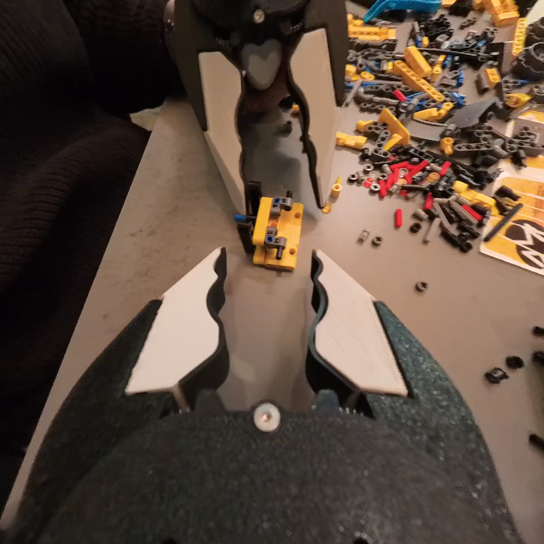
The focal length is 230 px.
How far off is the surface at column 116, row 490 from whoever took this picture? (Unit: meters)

Approx. 0.041 m.

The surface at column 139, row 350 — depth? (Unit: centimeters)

Approx. 7.1 cm.

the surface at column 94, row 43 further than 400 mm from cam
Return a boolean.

False

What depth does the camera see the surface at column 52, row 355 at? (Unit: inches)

Approx. 7.2 in.

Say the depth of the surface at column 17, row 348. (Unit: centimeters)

Approx. 17.2 cm.

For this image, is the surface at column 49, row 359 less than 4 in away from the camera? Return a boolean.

False

